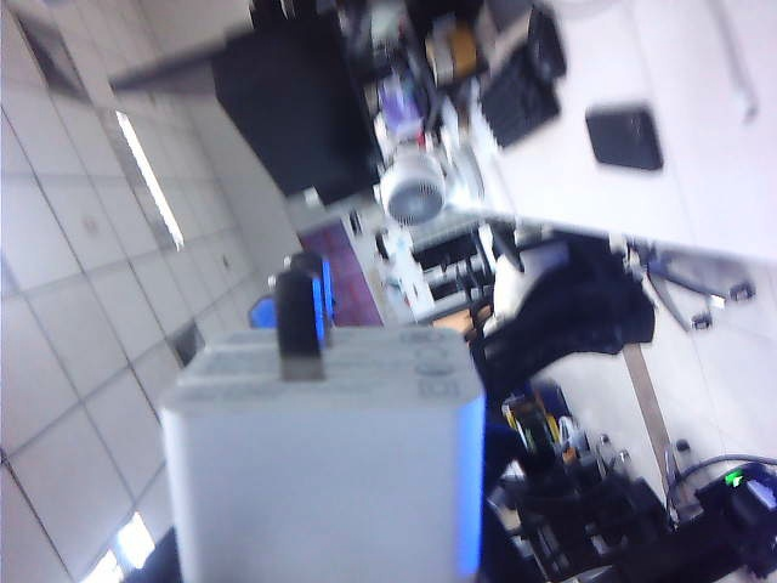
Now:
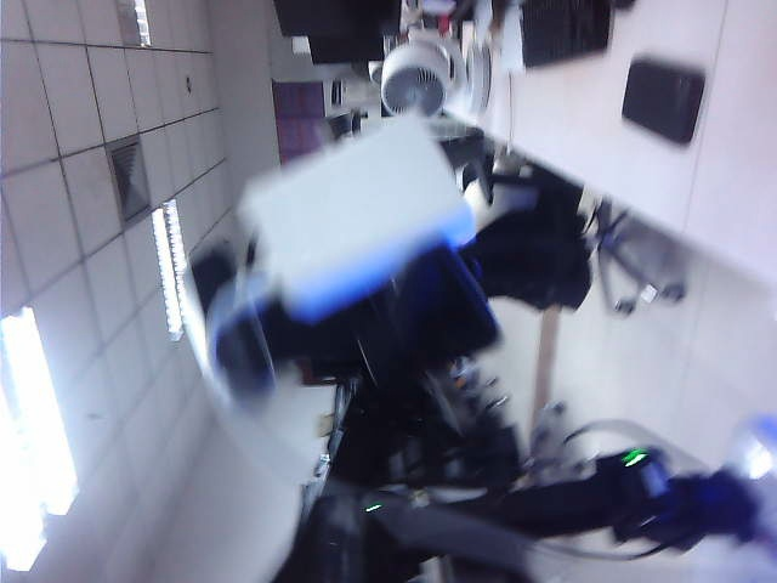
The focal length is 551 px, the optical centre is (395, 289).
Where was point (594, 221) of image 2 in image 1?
[631, 253]
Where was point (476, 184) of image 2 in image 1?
[504, 259]
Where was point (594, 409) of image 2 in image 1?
[717, 436]
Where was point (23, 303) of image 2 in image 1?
[131, 509]
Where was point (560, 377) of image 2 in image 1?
[668, 414]
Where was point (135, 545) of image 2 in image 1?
out of view
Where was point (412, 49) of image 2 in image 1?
[400, 167]
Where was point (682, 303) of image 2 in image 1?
[756, 299]
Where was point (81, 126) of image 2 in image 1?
[142, 333]
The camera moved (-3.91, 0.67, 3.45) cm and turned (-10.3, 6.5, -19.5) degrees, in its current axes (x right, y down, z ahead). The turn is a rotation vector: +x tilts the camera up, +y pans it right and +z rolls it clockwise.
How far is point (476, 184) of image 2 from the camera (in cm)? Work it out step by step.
In image 1: (504, 259)
Lens distortion: small
Corrected for the turn = (504, 259) rotated by (10.3, -6.5, 19.5) degrees = (463, 189)
Disparity in x = 463 - 476 = -13 px
Pixels from centre = 463 - 395 = 68 px
Depth = (focal length · move right - pixels from centre · move ahead) / disparity = (551 · (-3.91) - 68 · 3.45) / (-13) = (-2154.41 - 234.6) / (-13) = -2389.01 / (-13) = 183.8 cm
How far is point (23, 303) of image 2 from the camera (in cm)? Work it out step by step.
In image 1: (131, 509)
Lens distortion: small
Corrected for the turn = (131, 509) rotated by (10.3, -6.5, 19.5) degrees = (18, 302)
Disparity in x = 18 - 23 = -5 px, too small to triangulate
Depth by eye ≈ 266.4 cm
